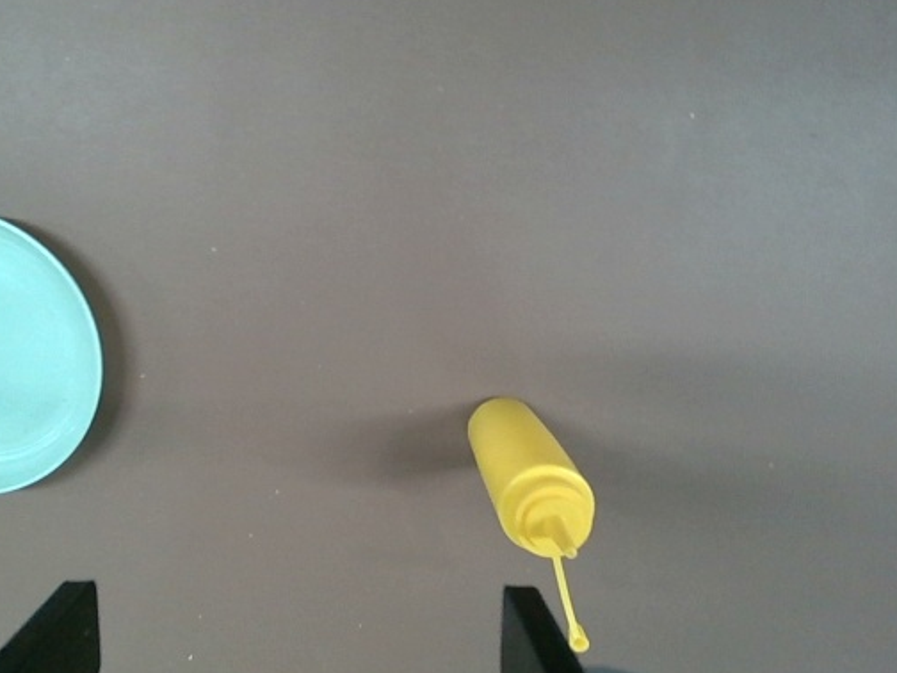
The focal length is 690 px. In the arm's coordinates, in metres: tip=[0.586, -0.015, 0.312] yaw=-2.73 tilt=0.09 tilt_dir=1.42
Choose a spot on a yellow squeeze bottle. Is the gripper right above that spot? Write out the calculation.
Yellow squeeze bottle: at (543, 499)
Where the gripper would land: (351, 352)
Error right in the image ≈ 0.097 m
Error up in the image ≈ -0.046 m
Image right, in the arm's axes = (cos(yaw), sin(yaw)) = (cos(-2.73), sin(-2.73)) = (-0.916, -0.400)
Image up, in the arm's axes = (-sin(yaw), cos(yaw)) = (0.400, -0.916)
Move = error right · image right + error up · image up = 0.097 · (-0.916, -0.400) + (-0.046) · (0.400, -0.916) = (-0.107, 0.003) m
New position = tip + move = (0.586, -0.015) + (-0.107, 0.003) = (0.479, -0.012) m
Length of the move = √((-0.107)² + 0.003²) = 0.107 m
Lined up (within 0.02 m)? 0.107 ≥ 0.02, so no
